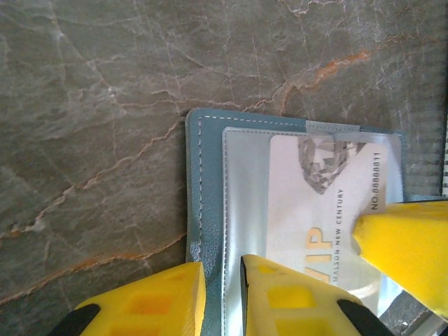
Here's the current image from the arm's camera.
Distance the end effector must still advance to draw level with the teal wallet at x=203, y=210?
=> 0.6 cm
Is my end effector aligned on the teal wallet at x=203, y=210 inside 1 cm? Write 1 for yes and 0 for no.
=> 0
